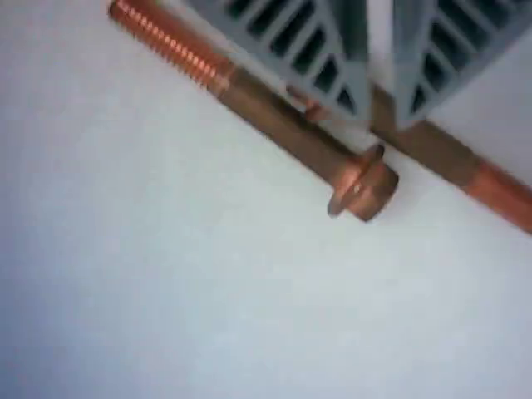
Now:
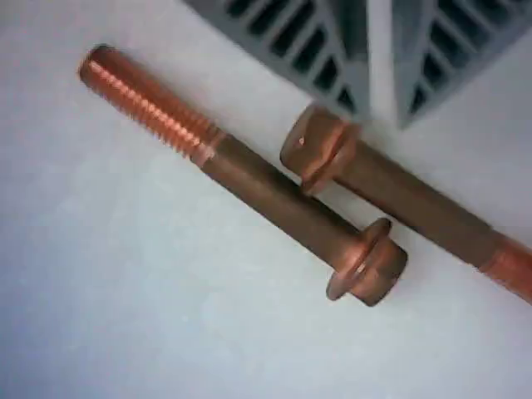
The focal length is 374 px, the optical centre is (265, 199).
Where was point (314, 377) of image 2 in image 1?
out of view
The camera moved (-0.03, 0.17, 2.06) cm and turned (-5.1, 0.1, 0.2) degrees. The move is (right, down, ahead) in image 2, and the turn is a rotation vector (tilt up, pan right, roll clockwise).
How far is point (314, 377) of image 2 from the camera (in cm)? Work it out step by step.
Same point in image 1: out of view, so can't triangulate
Depth by eye: about 14.9 cm
